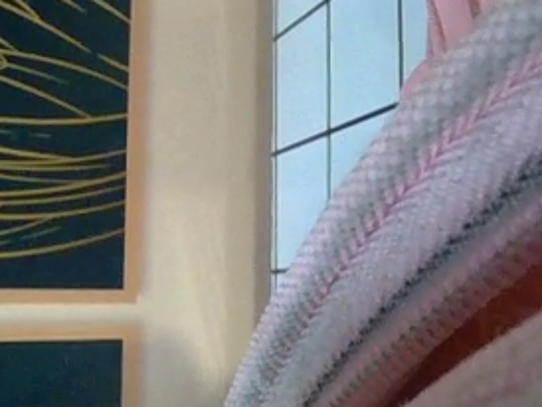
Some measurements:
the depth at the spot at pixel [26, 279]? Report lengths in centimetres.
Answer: 66.2 cm
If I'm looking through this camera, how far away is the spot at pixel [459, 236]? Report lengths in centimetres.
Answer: 6.8 cm
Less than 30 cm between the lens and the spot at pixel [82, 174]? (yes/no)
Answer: No
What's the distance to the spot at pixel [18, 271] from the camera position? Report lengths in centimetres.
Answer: 66.0 cm
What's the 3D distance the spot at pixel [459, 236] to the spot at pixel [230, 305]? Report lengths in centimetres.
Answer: 65.9 cm
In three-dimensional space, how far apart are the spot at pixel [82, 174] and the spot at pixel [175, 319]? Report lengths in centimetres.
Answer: 15.0 cm
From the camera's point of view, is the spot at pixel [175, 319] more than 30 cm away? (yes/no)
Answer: Yes
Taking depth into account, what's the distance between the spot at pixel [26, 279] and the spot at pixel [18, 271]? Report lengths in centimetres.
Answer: 0.9 cm
